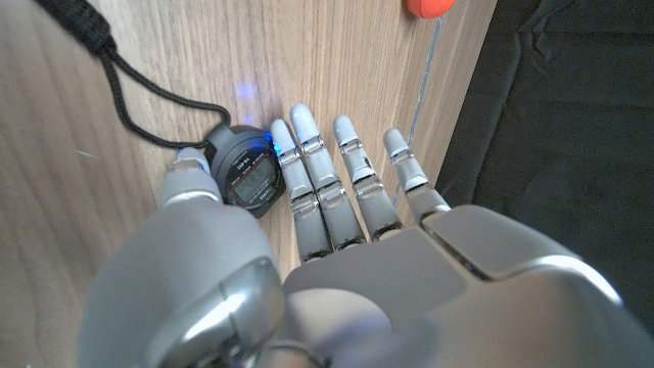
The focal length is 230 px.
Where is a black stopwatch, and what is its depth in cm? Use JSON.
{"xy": [241, 157], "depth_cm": 14.0}
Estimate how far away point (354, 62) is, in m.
0.22
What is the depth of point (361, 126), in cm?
26.3
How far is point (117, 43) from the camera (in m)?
0.10
